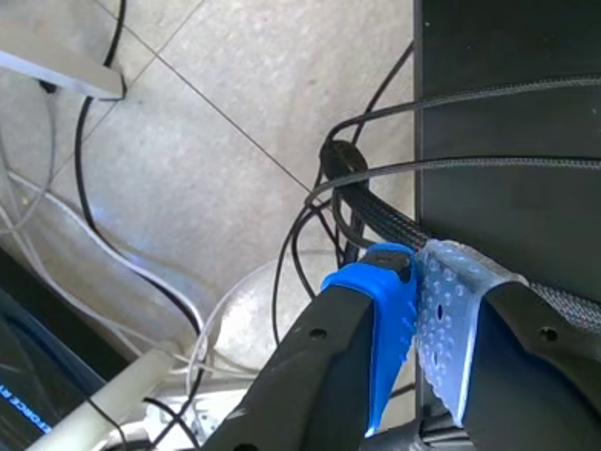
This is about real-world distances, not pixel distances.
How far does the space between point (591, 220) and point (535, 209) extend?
0.096ft

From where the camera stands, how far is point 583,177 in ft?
0.96

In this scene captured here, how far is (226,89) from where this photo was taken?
32.14 inches

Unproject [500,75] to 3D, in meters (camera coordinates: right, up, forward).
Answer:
(0.099, 0.074, 0.293)

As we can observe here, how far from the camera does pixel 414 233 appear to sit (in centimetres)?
29.0

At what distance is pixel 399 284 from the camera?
112mm

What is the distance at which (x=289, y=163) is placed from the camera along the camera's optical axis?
2.680ft

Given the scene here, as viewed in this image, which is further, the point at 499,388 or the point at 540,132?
the point at 540,132

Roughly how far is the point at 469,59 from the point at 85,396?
2.136 feet

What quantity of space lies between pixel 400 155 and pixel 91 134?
415mm

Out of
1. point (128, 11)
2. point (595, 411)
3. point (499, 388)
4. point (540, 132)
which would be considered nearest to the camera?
point (595, 411)

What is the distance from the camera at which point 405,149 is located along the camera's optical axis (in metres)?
0.80

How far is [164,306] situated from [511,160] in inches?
26.97

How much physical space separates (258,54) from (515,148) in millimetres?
568

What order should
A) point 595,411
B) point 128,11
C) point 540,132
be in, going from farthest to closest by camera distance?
point 128,11, point 540,132, point 595,411

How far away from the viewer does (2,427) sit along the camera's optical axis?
0.65 meters

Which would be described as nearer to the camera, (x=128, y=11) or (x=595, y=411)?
(x=595, y=411)

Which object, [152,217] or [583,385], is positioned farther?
[152,217]

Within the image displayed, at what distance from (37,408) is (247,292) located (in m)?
0.28

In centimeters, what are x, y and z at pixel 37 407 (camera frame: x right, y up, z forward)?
(-29.1, -20.3, 69.7)

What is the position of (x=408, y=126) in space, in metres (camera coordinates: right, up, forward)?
(0.144, 0.131, 0.794)

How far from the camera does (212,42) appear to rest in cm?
81.2

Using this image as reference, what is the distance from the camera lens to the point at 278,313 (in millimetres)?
827
